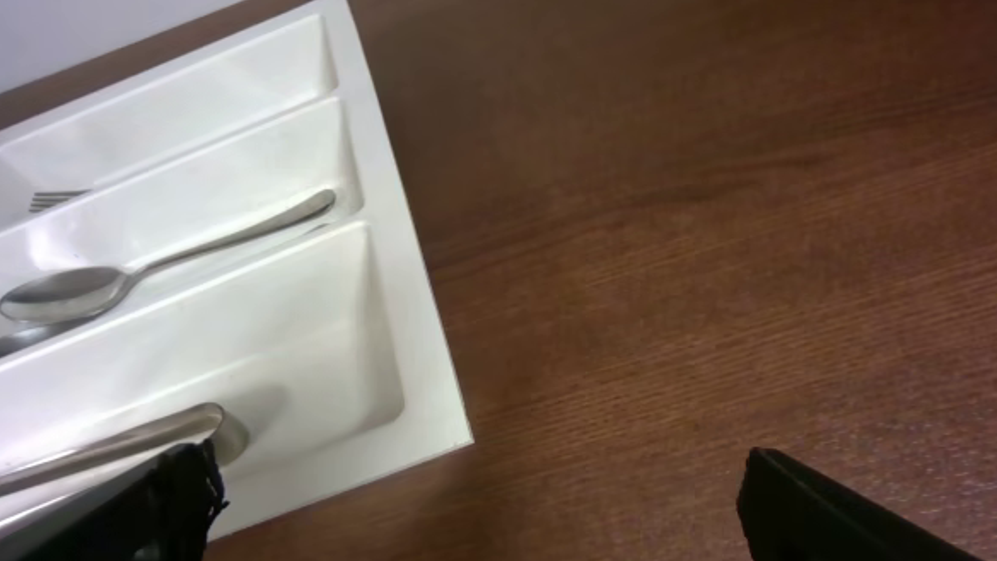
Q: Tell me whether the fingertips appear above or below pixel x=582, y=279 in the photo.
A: below
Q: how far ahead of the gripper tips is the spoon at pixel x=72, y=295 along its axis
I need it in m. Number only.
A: 0.200
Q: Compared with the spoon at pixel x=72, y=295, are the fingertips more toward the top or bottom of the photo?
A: bottom
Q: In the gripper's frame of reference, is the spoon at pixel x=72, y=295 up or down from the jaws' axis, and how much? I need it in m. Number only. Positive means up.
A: -0.069
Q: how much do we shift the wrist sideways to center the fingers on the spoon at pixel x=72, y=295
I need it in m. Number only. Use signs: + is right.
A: -0.225
